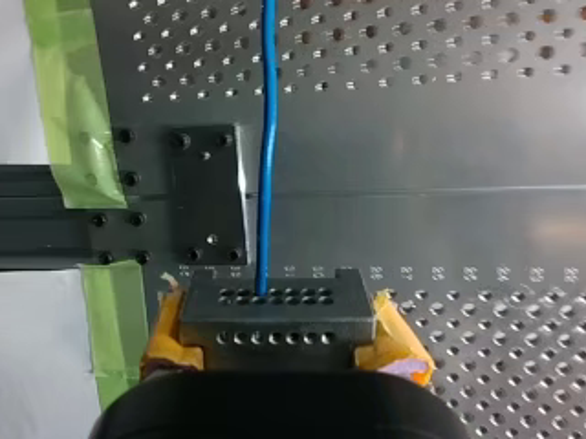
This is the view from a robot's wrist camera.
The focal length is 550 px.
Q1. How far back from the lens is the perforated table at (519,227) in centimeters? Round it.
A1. The perforated table at (519,227) sits about 36 centimeters away.

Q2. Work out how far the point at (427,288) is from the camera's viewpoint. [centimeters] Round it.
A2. Close to 37 centimeters.

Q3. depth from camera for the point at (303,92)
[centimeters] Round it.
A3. I'd say 36 centimeters.

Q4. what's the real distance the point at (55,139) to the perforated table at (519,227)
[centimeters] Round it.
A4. roughly 32 centimeters

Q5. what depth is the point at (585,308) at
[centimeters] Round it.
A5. About 36 centimeters from the camera.

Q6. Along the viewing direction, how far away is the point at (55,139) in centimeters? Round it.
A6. Depth: 39 centimeters.

